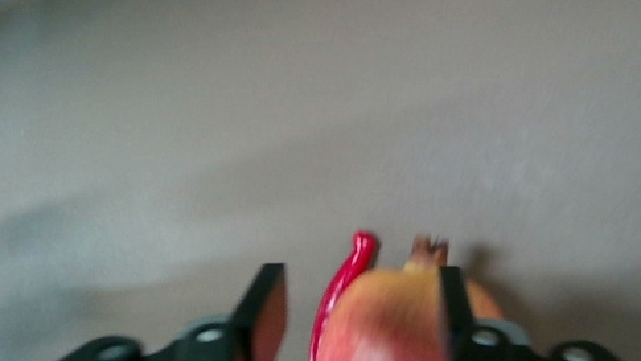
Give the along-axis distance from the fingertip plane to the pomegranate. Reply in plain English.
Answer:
Estimated 0.3 in.
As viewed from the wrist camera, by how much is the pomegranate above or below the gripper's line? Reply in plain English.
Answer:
A correction of 1.0 in down.
